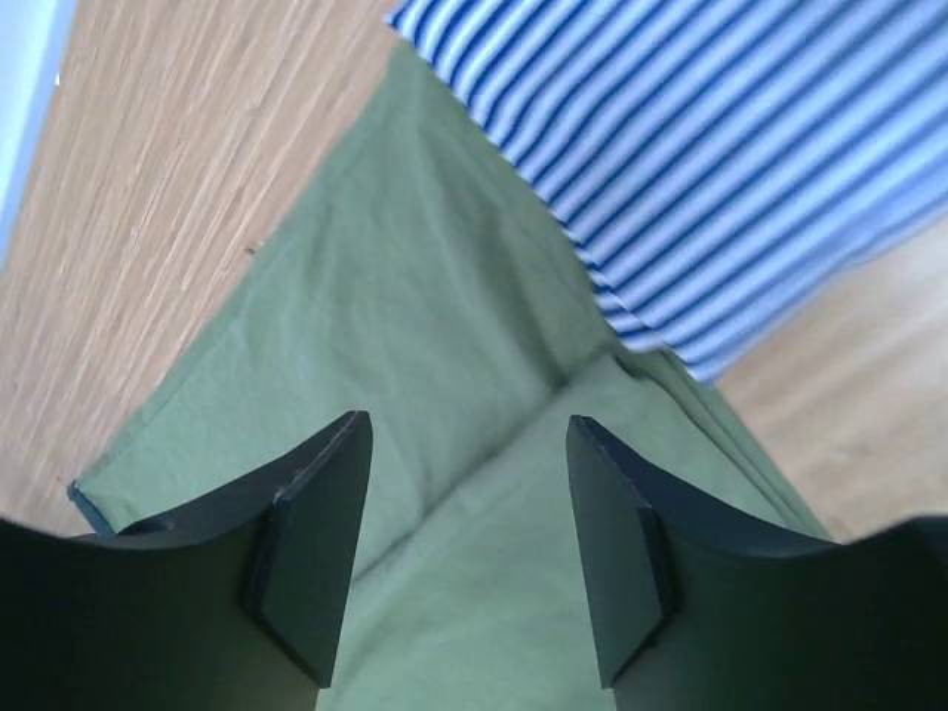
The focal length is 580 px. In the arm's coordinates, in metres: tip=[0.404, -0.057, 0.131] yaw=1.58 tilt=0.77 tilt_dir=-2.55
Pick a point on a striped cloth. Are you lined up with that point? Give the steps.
Striped cloth: at (726, 151)
Going straight down, the gripper lands at: (596, 339)
Offset right in the image ~ 0.049 m
Offset up in the image ~ 0.072 m
Image right, in the arm's axes = (cos(yaw), sin(yaw)) = (cos(1.58), sin(1.58)) = (-0.009, 1.000)
Image up, in the arm's axes = (-sin(yaw), cos(yaw)) = (-1.000, -0.009)
Move = offset right * image right + offset up * image up = 0.049 * (-0.009, 1.000) + 0.072 * (-1.000, -0.009) = (-0.072, 0.048) m
Goal = tip + move = (0.404, -0.057) + (-0.072, 0.048) = (0.332, -0.009) m
Distance to move = sqrt((-0.072)**2 + 0.048**2) = 0.087 m
Lined up (within 0.02 m)? 0.087 >= 0.02, so no
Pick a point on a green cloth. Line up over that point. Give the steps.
Green cloth: at (419, 296)
Going straight down, the gripper lands at: (596, 339)
Offset right in the image ~ -0.087 m
Offset up in the image ~ 0.012 m
Image right, in the arm's axes = (cos(yaw), sin(yaw)) = (cos(1.58), sin(1.58)) = (-0.009, 1.000)
Image up, in the arm's axes = (-sin(yaw), cos(yaw)) = (-1.000, -0.009)
Move = offset right * image right + offset up * image up = -0.087 * (-0.009, 1.000) + 0.012 * (-1.000, -0.009) = (-0.011, -0.087) m
Goal = tip + move = (0.404, -0.057) + (-0.011, -0.087) = (0.393, -0.144) m
Distance to move = sqrt((-0.011)**2 + (-0.087)**2) = 0.088 m
Lined up already (within 0.02 m)? 0.088 >= 0.02, so no
